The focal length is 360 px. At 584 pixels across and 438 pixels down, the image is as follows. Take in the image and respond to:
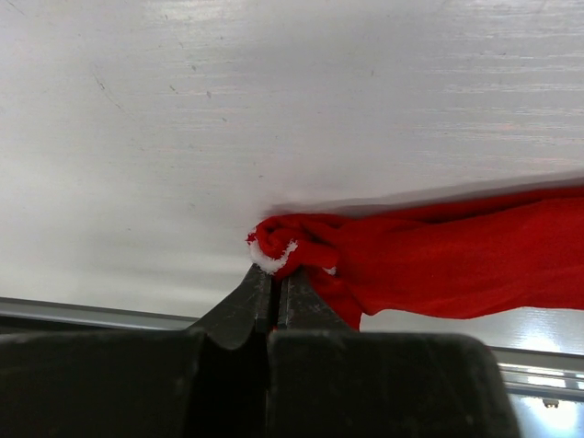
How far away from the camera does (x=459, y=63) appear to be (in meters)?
0.086

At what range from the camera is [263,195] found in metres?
0.138

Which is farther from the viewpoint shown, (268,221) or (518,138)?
(268,221)

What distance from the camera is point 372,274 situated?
0.142m

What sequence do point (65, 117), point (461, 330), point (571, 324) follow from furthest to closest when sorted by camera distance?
point (461, 330) → point (571, 324) → point (65, 117)

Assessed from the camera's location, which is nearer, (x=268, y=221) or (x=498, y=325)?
(x=268, y=221)

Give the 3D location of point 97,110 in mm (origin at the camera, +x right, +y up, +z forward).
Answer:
(-62, 34, 115)

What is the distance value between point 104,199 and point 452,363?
0.158m

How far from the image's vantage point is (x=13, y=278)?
257 mm

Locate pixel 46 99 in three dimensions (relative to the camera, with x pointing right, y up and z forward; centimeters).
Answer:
(-7.8, 3.8, 11.4)

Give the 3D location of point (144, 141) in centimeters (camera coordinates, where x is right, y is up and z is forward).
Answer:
(-5.0, 2.6, 12.3)

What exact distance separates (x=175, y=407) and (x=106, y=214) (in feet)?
0.507

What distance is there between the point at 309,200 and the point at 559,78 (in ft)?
0.266

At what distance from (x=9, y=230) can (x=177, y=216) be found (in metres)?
0.108

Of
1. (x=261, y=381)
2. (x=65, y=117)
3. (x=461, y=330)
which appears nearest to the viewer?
(x=261, y=381)

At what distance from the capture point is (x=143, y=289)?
0.235 m

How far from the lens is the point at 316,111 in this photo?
103 mm

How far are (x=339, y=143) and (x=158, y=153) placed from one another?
6.3 cm

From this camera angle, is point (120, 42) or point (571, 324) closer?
point (120, 42)

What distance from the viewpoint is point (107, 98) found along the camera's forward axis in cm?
11.0

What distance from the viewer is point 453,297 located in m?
0.143

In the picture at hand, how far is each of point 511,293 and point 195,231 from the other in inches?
5.36

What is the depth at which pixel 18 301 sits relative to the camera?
30.1 cm
